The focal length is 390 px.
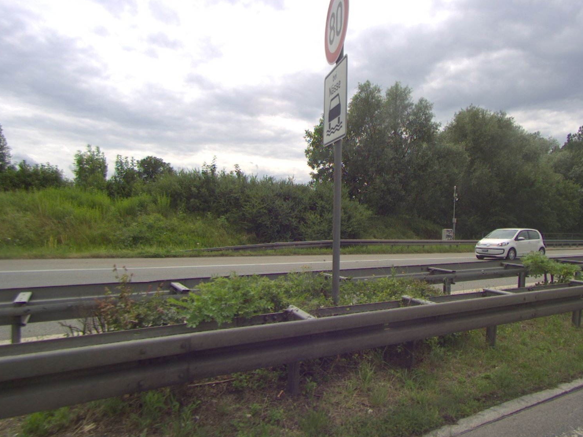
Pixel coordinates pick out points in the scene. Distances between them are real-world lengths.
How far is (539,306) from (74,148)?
84.4 feet

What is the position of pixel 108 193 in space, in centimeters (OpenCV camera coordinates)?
(-1065, -139, 2259)

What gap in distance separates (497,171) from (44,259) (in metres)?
39.4

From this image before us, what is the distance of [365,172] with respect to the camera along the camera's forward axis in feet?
113

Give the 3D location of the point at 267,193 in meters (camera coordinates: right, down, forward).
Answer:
(-1.47, -1.43, 23.52)

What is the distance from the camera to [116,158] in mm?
23725

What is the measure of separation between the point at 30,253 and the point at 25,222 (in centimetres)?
509

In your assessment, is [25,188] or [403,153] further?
[403,153]

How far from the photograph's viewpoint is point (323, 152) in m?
35.9

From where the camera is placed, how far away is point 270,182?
2571 centimetres

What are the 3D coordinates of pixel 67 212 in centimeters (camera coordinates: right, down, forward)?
(-1058, -29, 1836)

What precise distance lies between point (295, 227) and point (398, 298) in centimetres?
2037

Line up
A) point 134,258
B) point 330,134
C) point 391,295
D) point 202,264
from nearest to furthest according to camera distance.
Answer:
point 330,134 → point 391,295 → point 202,264 → point 134,258

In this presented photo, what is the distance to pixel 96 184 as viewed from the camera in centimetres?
2259

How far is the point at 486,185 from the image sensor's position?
37.9 metres

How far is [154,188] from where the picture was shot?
2324 centimetres

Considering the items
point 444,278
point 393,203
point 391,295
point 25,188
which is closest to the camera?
point 391,295

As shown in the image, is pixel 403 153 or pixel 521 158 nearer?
pixel 403 153

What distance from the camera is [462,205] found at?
4095cm

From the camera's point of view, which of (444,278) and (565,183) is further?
(565,183)

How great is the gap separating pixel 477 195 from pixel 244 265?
34501 mm

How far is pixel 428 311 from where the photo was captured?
10.9 ft

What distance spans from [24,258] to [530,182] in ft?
137
